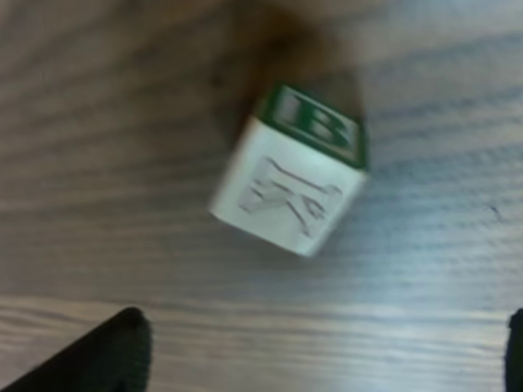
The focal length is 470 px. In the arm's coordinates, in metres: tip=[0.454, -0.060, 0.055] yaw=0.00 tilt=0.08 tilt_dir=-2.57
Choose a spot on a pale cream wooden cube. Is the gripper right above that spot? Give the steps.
Pale cream wooden cube: at (295, 176)
Going straight down, the gripper lands at: (326, 243)
Error right in the picture ≈ -0.008 m
Error up in the picture ≈ 0.020 m
Picture right, in the arm's axes = (cos(yaw), sin(yaw)) = (cos(0.00), sin(0.00)) = (1.000, 0.000)
Picture up, in the arm's axes = (-sin(yaw), cos(yaw)) = (0.000, 1.000)
Move = error right * picture right + error up * picture up = -0.008 * (1.000, 0.000) + 0.020 * (0.000, 1.000) = (-0.008, 0.020) m
Goal = tip + move = (0.454, -0.060) + (-0.008, 0.020) = (0.446, -0.040) m
Length of the move = sqrt((-0.008)^2 + 0.020^2) = 0.022 m
Lined up (within 0.02 m)? 0.022 >= 0.02, so no
